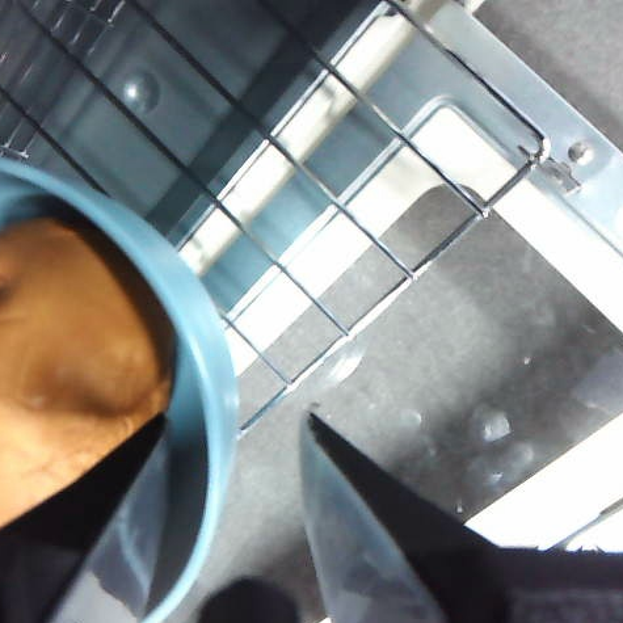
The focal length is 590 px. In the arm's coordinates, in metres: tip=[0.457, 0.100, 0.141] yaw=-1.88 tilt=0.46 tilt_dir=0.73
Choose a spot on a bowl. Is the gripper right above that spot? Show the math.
Bowl: at (206, 356)
Going straight down, the gripper lands at: (240, 427)
Offset right in the picture ~ -0.004 m
Offset up in the picture ~ 0.018 m
Picture right, in the arm's axes = (cos(yaw), sin(yaw)) = (cos(-1.88), sin(-1.88)) = (-0.304, -0.953)
Picture up, in the arm's axes = (-sin(yaw), cos(yaw)) = (0.953, -0.304)
Move = offset right * picture right + offset up * picture up = -0.004 * (-0.304, -0.953) + 0.018 * (0.953, -0.304) = (0.018, -0.002) m
Target = tip + move = (0.457, 0.100) + (0.018, -0.002) = (0.475, 0.098) m
Distance to move = sqrt(0.018**2 + (-0.002)**2) = 0.018 m
Lined up (within 0.02 m)? 0.018 < 0.02, so yes
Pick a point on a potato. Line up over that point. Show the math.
Potato: at (36, 381)
Going straight down, the gripper lands at: (240, 427)
Offset right in the picture ~ -0.040 m
Offset up in the picture ~ 0.010 m
Picture right, in the arm's axes = (cos(yaw), sin(yaw)) = (cos(-1.88), sin(-1.88)) = (-0.304, -0.953)
Picture up, in the arm's axes = (-sin(yaw), cos(yaw)) = (0.953, -0.304)
Move = offset right * picture right + offset up * picture up = -0.040 * (-0.304, -0.953) + 0.010 * (0.953, -0.304) = (0.022, 0.035) m
Target = tip + move = (0.457, 0.100) + (0.022, 0.035) = (0.479, 0.135) m
Distance to move = sqrt(0.022**2 + 0.035**2) = 0.041 m
Lined up already (within 0.02 m)? 0.041 >= 0.02, so no
